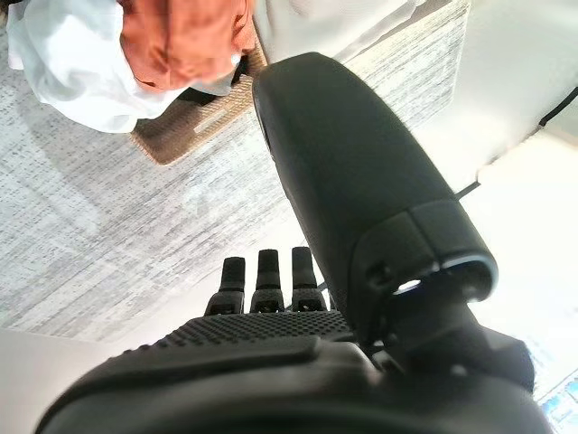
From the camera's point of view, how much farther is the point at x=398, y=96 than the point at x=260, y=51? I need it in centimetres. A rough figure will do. Estimated 43 cm.
